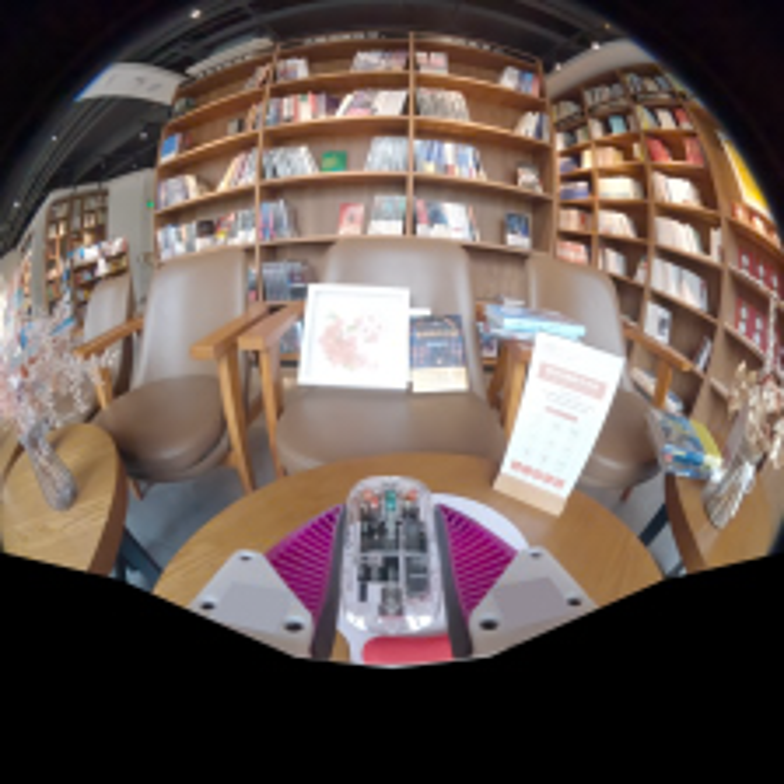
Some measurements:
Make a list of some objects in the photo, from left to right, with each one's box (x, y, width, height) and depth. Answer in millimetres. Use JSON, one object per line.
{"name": "brown leather chair", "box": [77, 248, 189, 242], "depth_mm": 664}
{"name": "brown leather chair", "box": [238, 238, 266, 238], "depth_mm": 670}
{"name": "white framed picture", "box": [298, 284, 112, 104], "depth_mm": 839}
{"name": "green book", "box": [322, 150, 24, 22], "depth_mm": 1464}
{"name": "white plate", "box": [336, 494, 192, 171], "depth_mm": 338}
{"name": "dark blue book", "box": [410, 315, 59, 77], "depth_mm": 840}
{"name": "white menu sign", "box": [494, 332, 129, 182], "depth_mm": 291}
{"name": "dark blue book", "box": [504, 214, 28, 34], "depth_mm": 1620}
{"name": "brown leather chair", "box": [522, 256, 164, 234], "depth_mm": 574}

